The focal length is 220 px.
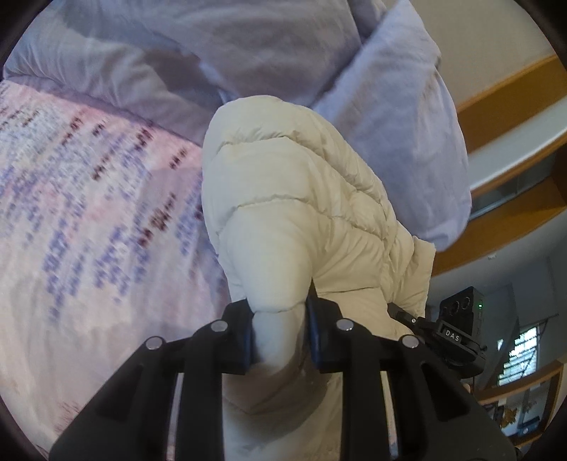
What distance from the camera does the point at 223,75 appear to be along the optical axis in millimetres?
187

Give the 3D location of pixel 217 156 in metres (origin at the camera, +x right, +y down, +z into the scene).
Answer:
(-0.040, -0.046, 0.124)

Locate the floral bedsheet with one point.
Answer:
(89,231)

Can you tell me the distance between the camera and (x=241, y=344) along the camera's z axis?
0.234 feet

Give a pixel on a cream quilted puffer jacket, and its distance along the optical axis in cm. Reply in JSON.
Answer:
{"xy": [301, 199], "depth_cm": 11.1}

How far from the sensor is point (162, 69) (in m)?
0.163

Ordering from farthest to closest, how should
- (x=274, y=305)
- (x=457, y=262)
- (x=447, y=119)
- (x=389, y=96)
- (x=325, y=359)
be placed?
(x=457, y=262)
(x=447, y=119)
(x=389, y=96)
(x=274, y=305)
(x=325, y=359)

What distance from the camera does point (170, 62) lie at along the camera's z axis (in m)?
0.162

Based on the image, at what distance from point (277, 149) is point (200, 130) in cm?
17.9

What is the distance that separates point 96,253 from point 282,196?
0.560 feet

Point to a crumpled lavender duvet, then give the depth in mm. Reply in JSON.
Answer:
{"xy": [248, 46], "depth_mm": 160}

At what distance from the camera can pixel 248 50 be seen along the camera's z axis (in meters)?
0.164

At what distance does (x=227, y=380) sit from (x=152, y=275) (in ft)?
0.442

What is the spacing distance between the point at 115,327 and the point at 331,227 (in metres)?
0.186

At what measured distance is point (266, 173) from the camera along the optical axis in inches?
4.48

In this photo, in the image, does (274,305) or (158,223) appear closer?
(274,305)

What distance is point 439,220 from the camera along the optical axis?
36.5cm

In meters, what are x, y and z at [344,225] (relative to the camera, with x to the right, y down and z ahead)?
(0.038, -0.004, 0.129)

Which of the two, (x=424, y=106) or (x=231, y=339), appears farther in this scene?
(x=424, y=106)

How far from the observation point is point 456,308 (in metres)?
0.230
